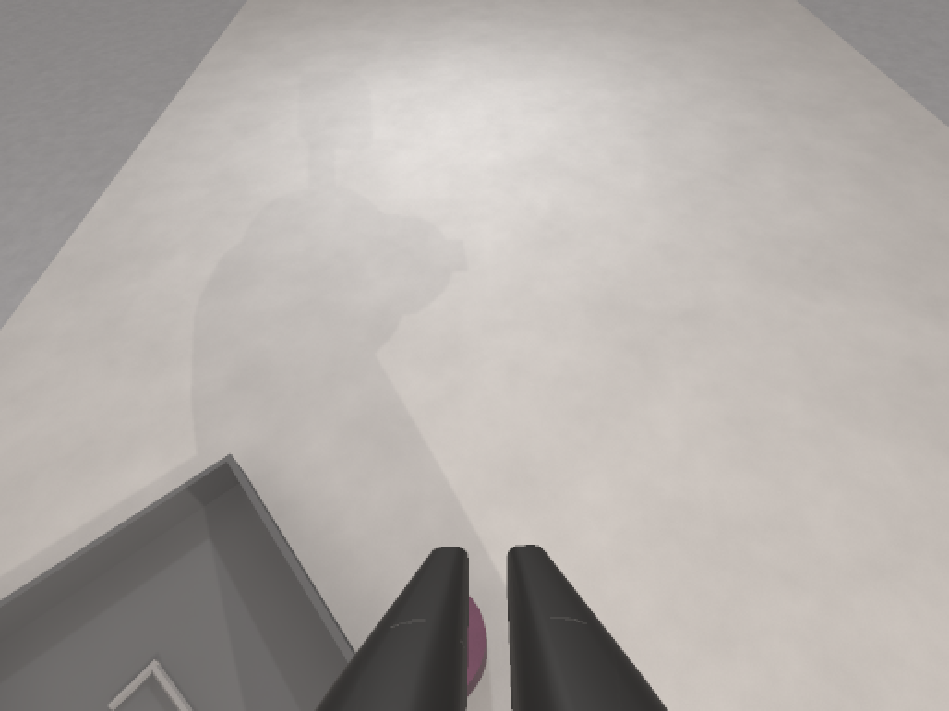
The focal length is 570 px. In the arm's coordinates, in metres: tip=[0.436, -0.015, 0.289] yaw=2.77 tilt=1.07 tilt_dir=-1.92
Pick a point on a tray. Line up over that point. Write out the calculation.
Tray: at (135, 612)
Spot straight below the gripper: below the picture
Error right in the picture ≈ -0.213 m
Error up in the picture ≈ 0.068 m
Picture right, in the arm's axes = (cos(yaw), sin(yaw)) = (cos(2.77), sin(2.77)) = (-0.932, 0.363)
Picture up, in the arm's axes = (-sin(yaw), cos(yaw)) = (-0.363, -0.932)
Move = error right × picture right + error up × picture up = -0.213 × (-0.932, 0.363) + 0.068 × (-0.363, -0.932) = (0.174, -0.141) m
Goal = tip + move = (0.436, -0.015) + (0.174, -0.141) = (0.610, -0.156) m
Length of the move = √(0.174² + (-0.141)²) = 0.224 m
Already lined up (within 0.02 m)? 0.224 ≥ 0.02, so no
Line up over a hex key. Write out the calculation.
Hex key: at (172, 697)
Spot straight below the gripper: below the picture
Error right in the picture ≈ -0.173 m
Error up in the picture ≈ 0.026 m
Picture right, in the arm's axes = (cos(yaw), sin(yaw)) = (cos(2.77), sin(2.77)) = (-0.932, 0.363)
Picture up, in the arm's axes = (-sin(yaw), cos(yaw)) = (-0.363, -0.932)
Move = error right × picture right + error up × picture up = -0.173 × (-0.932, 0.363) + 0.026 × (-0.363, -0.932) = (0.152, -0.087) m
Goal = tip + move = (0.436, -0.015) + (0.152, -0.087) = (0.588, -0.102) m
Length of the move = √(0.152² + (-0.087)²) = 0.175 m
Already lined up (within 0.02 m)? 0.175 ≥ 0.02, so no
